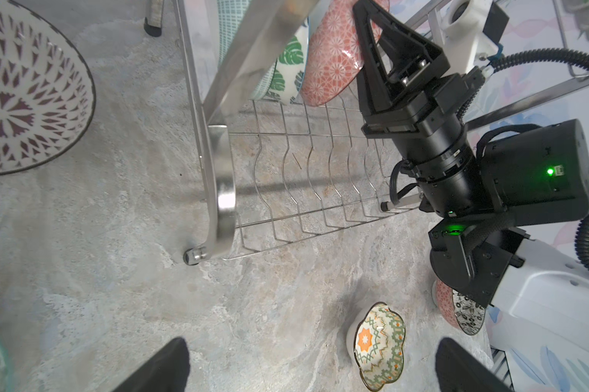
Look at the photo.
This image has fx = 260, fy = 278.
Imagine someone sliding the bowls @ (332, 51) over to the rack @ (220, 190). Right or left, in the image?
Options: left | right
left
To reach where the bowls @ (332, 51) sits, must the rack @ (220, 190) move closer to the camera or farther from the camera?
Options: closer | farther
farther
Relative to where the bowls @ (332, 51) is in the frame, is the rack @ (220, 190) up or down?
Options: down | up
down
